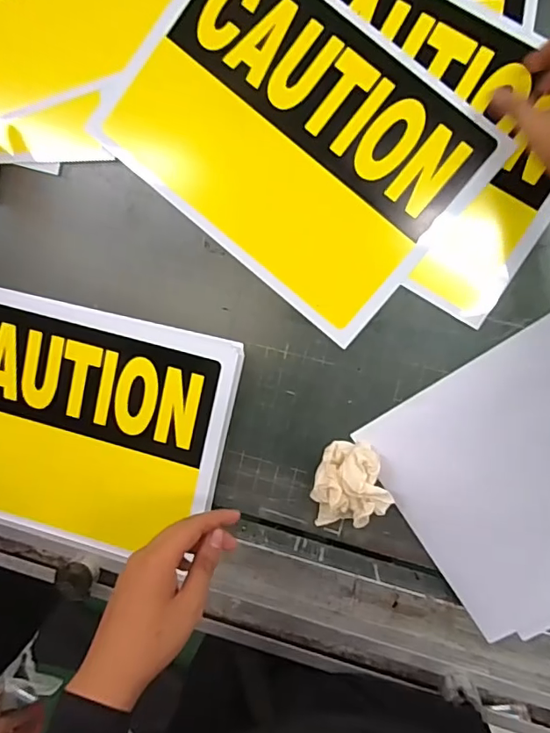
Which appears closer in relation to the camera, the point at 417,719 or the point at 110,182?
the point at 417,719

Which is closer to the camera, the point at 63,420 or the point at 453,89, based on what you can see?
the point at 453,89

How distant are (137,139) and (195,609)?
0.452 metres

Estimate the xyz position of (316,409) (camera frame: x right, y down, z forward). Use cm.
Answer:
(4.4, 4.5, 53.0)

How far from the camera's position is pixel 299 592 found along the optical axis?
0.551m

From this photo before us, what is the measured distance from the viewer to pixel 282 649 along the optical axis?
54.7cm

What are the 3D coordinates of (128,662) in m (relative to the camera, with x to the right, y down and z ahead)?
(-0.106, 0.215, 0.371)

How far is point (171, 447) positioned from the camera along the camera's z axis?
1.775ft

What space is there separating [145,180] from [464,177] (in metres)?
0.321

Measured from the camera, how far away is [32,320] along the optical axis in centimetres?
55.4

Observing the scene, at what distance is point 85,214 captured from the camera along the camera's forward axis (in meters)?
0.545

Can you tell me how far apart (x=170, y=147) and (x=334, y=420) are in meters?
0.329

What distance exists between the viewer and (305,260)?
1.688ft

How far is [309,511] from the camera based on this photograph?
21.54 inches

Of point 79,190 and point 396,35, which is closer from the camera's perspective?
point 396,35

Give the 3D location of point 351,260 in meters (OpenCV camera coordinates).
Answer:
(0.077, -0.107, 0.505)

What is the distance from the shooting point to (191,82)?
1.661ft

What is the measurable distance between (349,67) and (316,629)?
584mm

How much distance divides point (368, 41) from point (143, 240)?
296mm

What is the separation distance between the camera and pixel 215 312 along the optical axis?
0.530m

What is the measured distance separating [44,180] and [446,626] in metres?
0.645
